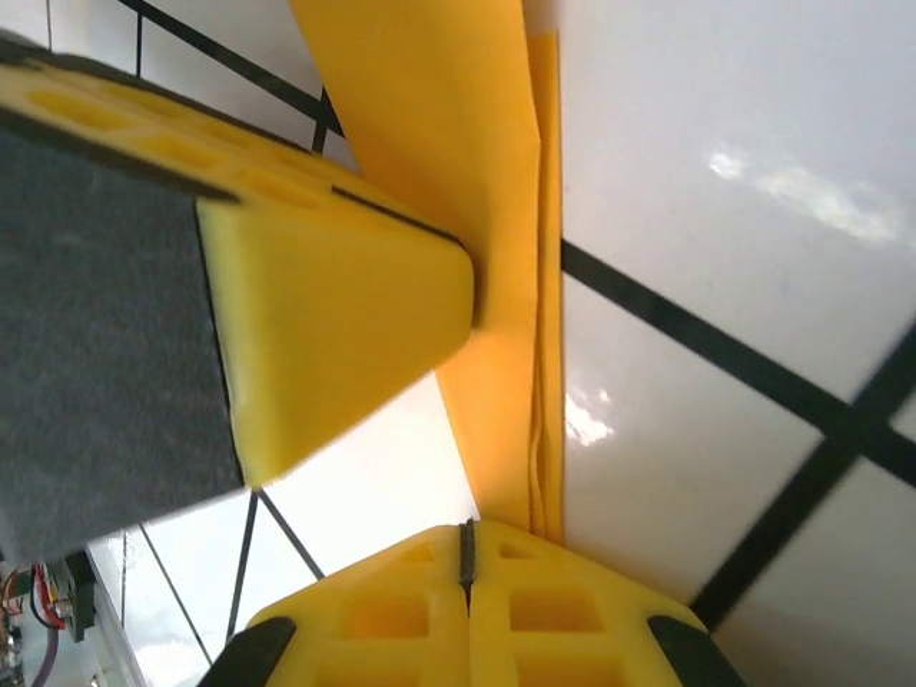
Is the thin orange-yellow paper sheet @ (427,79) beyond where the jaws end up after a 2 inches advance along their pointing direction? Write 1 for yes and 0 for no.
0
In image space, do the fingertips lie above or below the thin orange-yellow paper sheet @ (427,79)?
Below.
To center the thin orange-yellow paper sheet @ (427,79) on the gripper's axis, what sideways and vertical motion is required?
0.3 inches left and 2.8 inches up.
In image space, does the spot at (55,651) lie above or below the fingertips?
Below.
